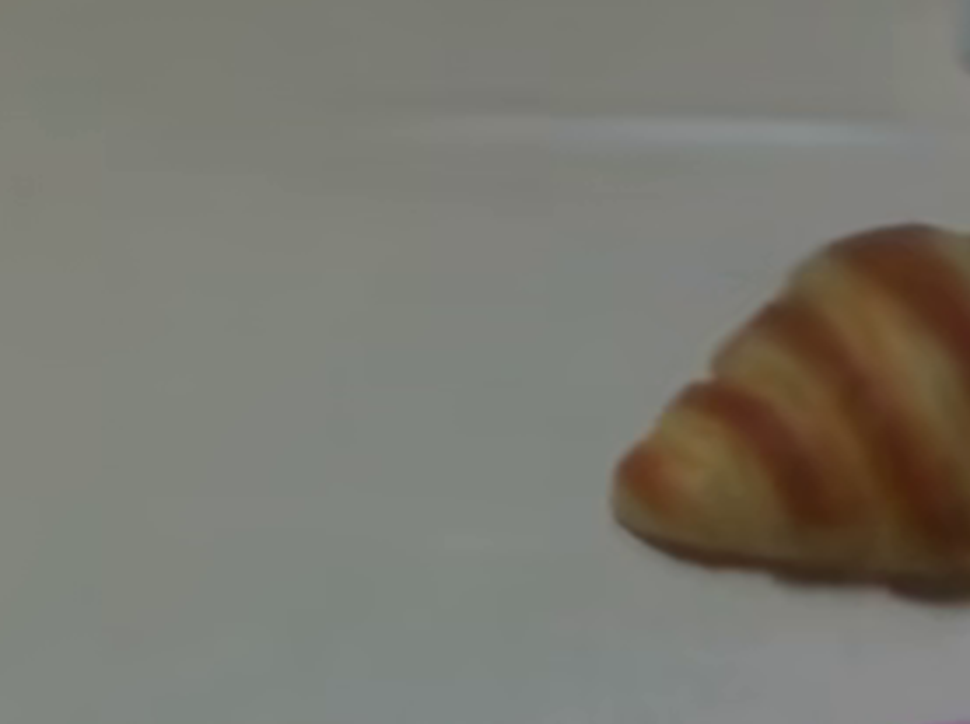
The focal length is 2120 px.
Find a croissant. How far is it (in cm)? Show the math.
Position in the image: (943, 403)
Edges: (931, 587), (950, 231)
Apparent size = sqrt((950 - 931)^2 + (587 - 231)^2) = 357 px
Physical size ≈ 7.2 cm
Distance = focal length * physical size / apparent size = 2120 * 7.2 / 357 = 42.8 cm
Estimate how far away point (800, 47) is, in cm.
52.0
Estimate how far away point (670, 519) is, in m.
0.432
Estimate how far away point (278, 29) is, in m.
0.518
